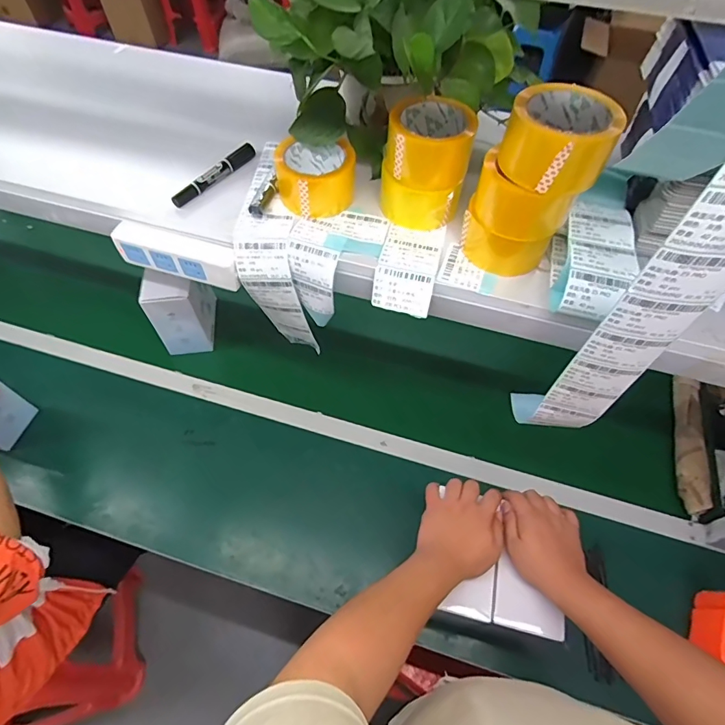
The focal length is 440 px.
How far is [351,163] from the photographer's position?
21.89 inches

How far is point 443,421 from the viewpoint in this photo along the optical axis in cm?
100.7

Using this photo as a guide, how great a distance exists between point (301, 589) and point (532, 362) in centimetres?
63.9

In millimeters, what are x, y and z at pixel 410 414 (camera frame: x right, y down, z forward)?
(109, 118, 1007)

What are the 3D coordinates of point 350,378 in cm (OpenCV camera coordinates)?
(-2.7, 3.6, 99.3)

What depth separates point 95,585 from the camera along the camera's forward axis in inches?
37.95

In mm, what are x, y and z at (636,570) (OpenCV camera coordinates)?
(489, 372, 782)

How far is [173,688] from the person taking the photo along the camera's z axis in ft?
4.30

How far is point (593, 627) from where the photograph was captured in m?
0.51

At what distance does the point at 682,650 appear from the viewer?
0.46 metres

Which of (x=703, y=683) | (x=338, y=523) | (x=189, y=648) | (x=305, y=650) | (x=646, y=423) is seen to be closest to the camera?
(x=305, y=650)

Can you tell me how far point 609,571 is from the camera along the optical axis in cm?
79.6

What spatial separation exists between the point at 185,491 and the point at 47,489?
280mm

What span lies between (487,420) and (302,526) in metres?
0.47

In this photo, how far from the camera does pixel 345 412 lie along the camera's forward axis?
98.4 centimetres

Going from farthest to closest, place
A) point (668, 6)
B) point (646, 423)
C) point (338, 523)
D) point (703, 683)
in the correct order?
point (646, 423)
point (338, 523)
point (703, 683)
point (668, 6)

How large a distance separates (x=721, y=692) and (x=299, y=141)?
2.462 ft

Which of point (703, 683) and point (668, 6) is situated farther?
point (703, 683)

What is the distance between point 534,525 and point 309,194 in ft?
1.73

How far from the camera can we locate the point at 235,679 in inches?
52.88

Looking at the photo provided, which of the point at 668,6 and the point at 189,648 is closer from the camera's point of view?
the point at 668,6

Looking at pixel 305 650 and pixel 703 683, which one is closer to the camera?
pixel 305 650

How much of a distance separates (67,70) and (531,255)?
94.5 centimetres
